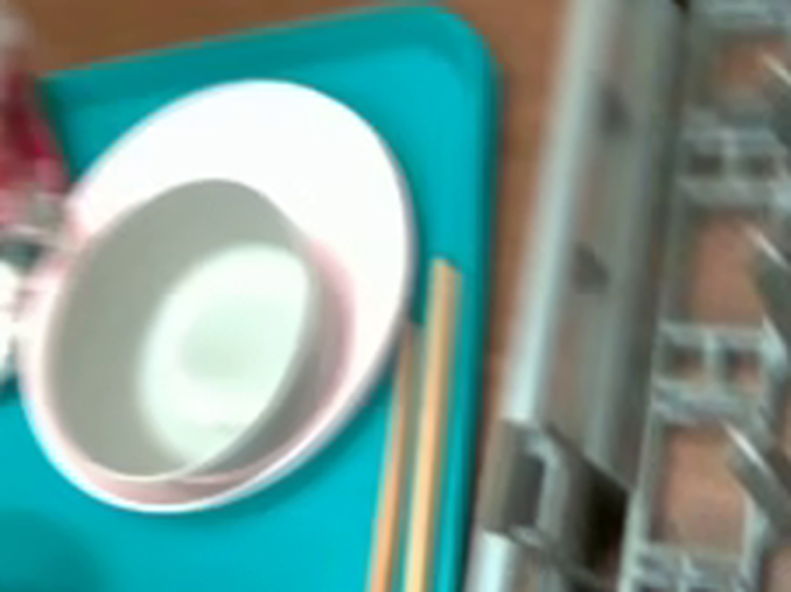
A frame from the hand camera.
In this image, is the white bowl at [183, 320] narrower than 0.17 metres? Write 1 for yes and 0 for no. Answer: 1
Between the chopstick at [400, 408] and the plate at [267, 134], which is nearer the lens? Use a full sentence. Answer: The nearer to the camera, of the plate at [267, 134] and the chopstick at [400, 408], is the chopstick.
